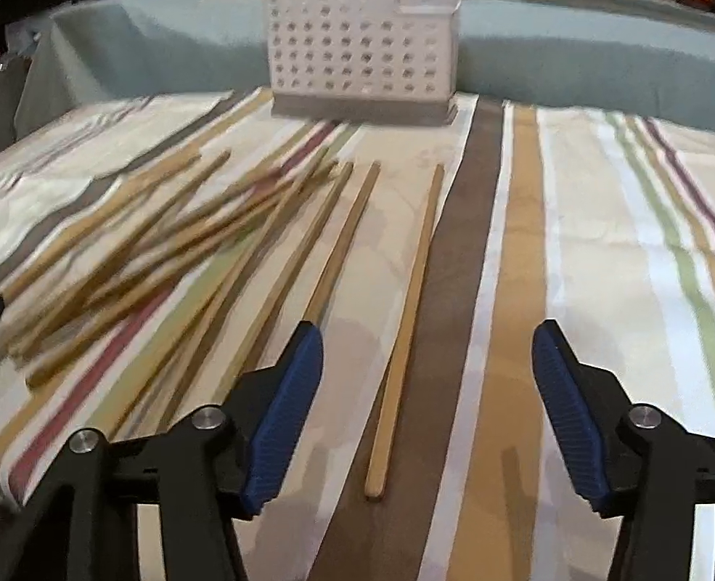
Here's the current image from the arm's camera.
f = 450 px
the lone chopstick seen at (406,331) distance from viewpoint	19.4 centimeters.
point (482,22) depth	44.4 centimeters.
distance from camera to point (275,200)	28.7 centimeters.
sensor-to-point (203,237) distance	25.9 centimeters.
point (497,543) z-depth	12.0 centimeters.
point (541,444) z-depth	14.5 centimeters.
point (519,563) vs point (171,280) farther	Point (171,280).
